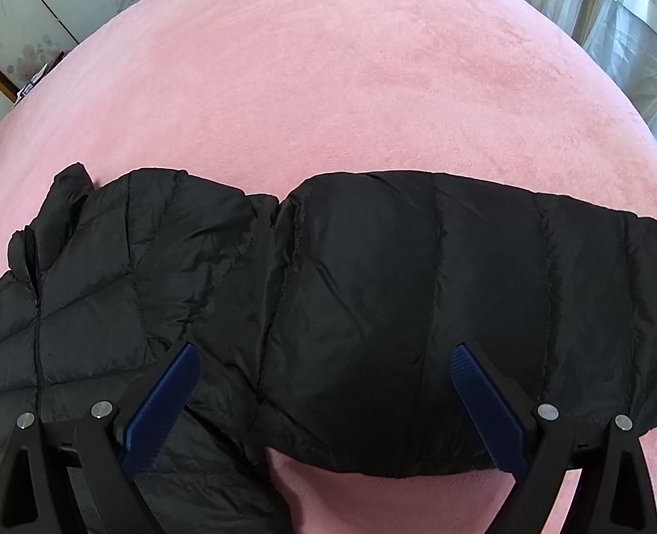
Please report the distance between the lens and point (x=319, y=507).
156 mm.
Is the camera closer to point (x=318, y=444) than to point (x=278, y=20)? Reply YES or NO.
YES.
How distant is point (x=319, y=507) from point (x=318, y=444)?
70 mm.
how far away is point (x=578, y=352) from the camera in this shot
127 mm.
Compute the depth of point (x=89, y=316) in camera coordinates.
207 mm.
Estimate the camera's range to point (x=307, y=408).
135 mm.
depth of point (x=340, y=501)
154 mm.
